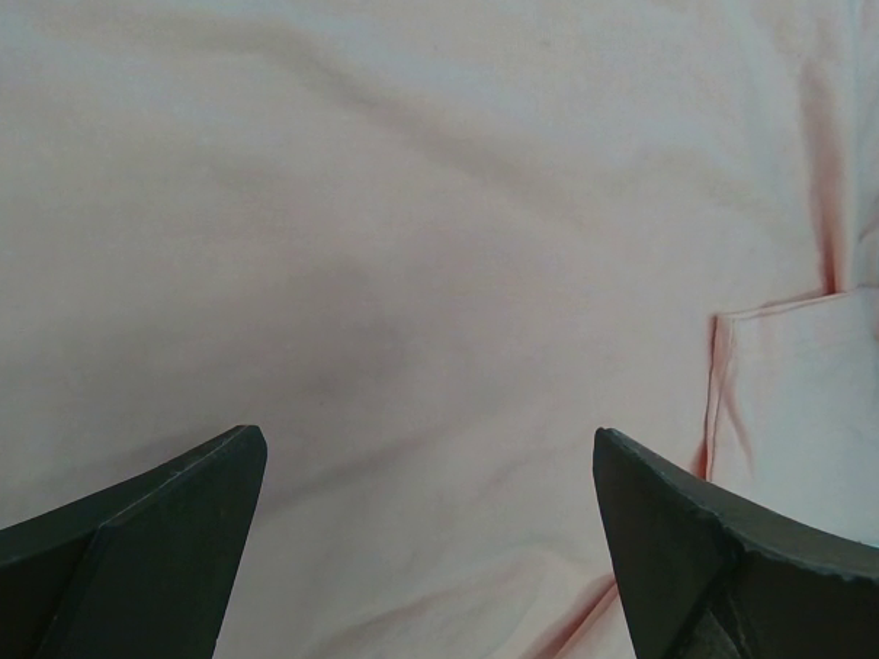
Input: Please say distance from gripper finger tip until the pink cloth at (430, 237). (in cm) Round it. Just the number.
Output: 10
